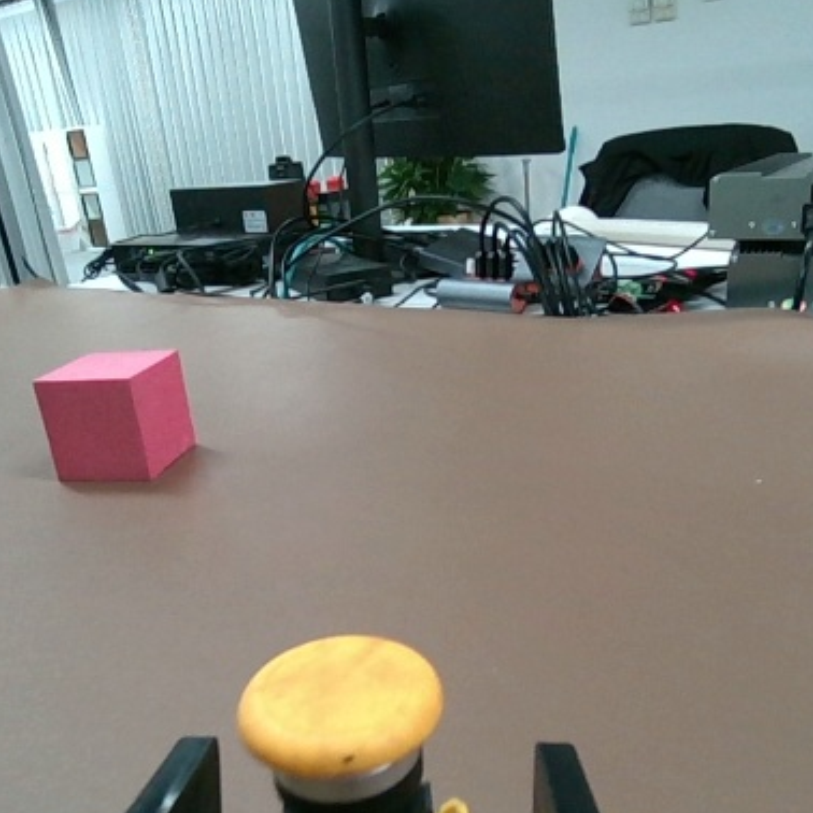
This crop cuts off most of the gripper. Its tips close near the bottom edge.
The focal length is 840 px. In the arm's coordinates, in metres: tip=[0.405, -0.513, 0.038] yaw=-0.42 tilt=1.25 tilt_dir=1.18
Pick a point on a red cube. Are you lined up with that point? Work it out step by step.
Red cube: pixel (112, 409)
Going straight down, the gripper lands at: (375, 810)
Error right in the picture ≈ -0.160 m
Error up in the picture ≈ 0.301 m
Picture right, in the arm's axes = (cos(yaw), sin(yaw)) = (cos(-0.42), sin(-0.42)) = (0.913, -0.408)
Picture up, in the arm's axes = (-sin(yaw), cos(yaw)) = (0.408, 0.913)
Move = error right × picture right + error up × picture up = -0.160 × (0.913, -0.408) + 0.301 × (0.408, 0.913) = (-0.023, 0.340) m
Target = tip + move = (0.405, -0.513) + (-0.023, 0.340) = (0.382, -0.173) m
Length of the move = √((-0.023)² + 0.340²) = 0.341 m
Lined up (within 0.02 m)? 0.341 ≥ 0.02, so no
